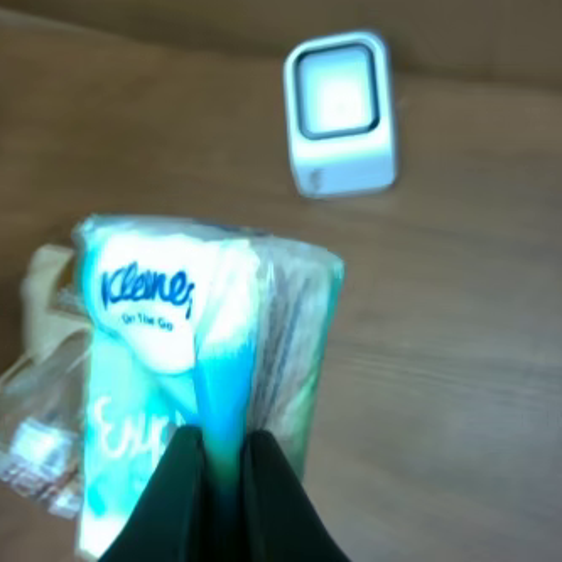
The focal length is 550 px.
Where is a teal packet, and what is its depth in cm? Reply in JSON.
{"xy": [206, 297], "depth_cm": 9.2}
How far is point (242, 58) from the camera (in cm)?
63.4
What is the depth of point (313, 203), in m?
0.533
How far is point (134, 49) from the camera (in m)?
0.693
